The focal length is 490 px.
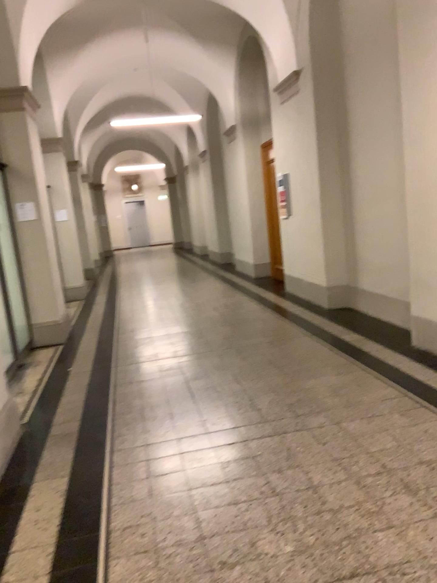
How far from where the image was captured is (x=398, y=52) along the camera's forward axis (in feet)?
13.8

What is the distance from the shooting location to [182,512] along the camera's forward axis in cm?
231

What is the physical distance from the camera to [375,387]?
358 centimetres

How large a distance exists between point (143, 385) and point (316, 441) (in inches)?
68.5

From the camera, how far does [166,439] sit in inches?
122

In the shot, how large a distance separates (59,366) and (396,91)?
416 centimetres

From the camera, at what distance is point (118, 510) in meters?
2.38

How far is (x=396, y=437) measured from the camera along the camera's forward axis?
2.82m

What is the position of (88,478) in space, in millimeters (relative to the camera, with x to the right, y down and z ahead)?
(-718, 1077, 2711)

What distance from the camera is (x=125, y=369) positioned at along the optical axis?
457cm

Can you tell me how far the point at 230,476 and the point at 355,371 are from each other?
1.74m

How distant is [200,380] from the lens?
4.11 metres

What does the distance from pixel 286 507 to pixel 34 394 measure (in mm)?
2600

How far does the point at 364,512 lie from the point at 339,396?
4.38 ft

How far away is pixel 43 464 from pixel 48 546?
2.66 feet

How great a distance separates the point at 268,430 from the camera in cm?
309

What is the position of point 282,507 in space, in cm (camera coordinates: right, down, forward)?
(30, 104, 227)

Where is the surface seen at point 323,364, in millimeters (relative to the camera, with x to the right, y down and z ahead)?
(911, 683, 4188)
